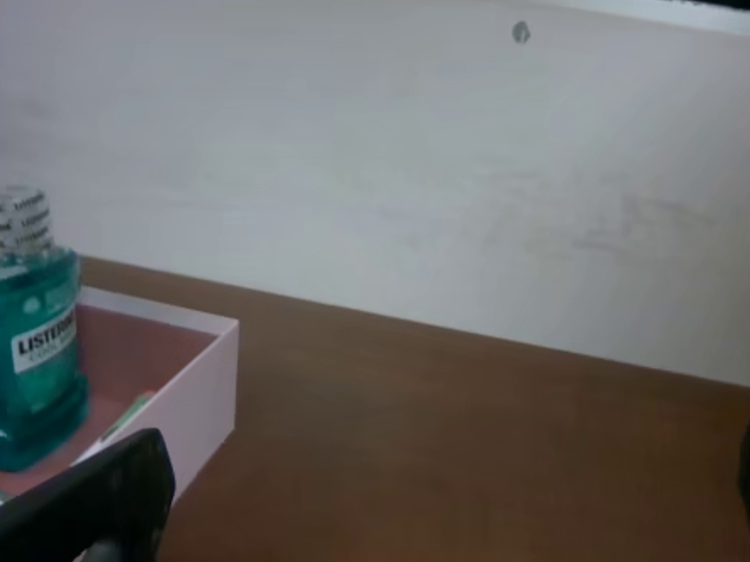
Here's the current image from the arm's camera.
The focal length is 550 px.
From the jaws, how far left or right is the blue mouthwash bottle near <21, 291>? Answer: Around 24.3 centimetres left.
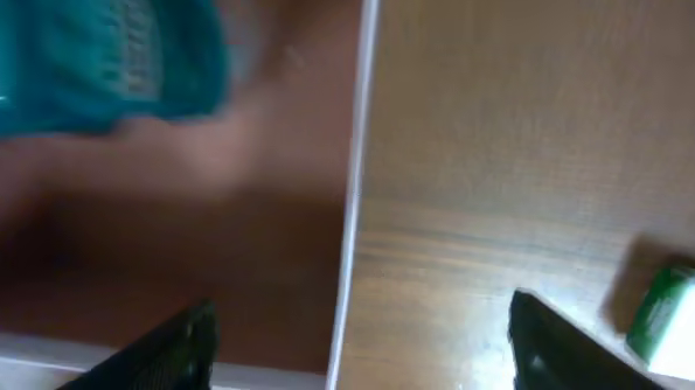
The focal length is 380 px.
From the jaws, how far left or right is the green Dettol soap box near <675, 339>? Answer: Around 17.9 centimetres right.
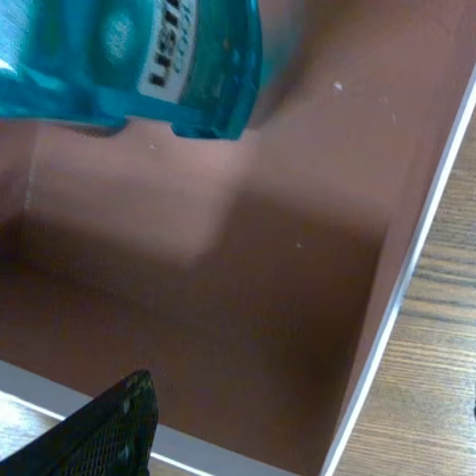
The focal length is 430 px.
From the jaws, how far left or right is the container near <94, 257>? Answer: Around 11.3 centimetres left.
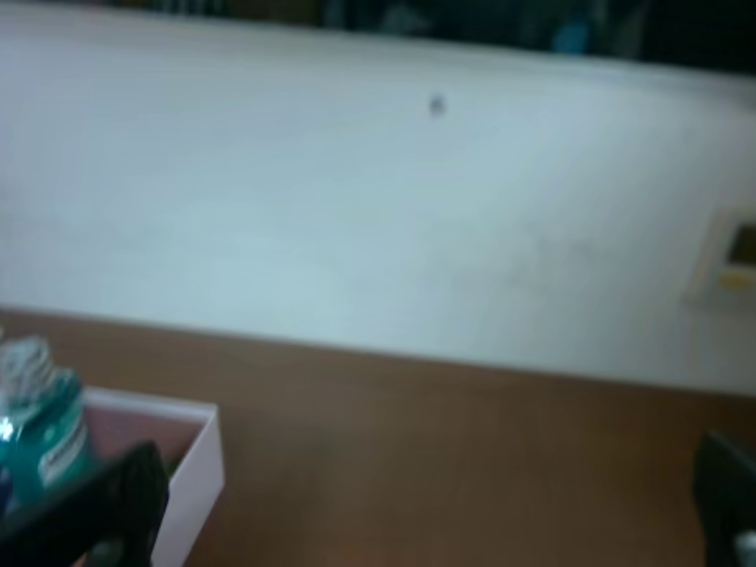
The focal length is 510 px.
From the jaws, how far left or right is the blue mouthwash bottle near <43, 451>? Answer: Around 27.4 centimetres left.
